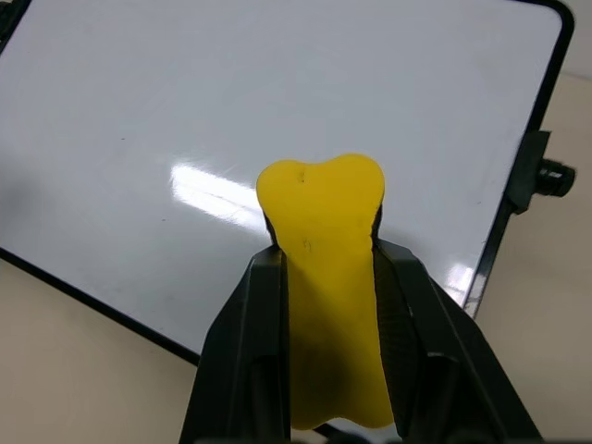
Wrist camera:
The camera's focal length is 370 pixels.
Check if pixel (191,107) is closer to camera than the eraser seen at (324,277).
nope

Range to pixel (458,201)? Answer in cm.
12.3

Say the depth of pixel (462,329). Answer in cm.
6.7

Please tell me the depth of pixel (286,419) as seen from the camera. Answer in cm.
7.0

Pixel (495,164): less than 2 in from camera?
nope

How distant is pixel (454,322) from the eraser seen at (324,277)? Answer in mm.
35

